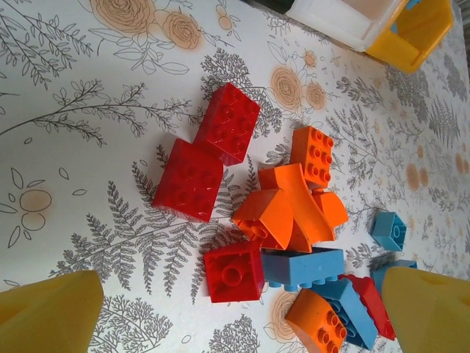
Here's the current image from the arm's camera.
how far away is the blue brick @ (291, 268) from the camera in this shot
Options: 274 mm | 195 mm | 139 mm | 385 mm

195 mm

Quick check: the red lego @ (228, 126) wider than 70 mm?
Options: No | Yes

No

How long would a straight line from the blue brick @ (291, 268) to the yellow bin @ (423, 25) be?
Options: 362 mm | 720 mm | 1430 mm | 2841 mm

362 mm

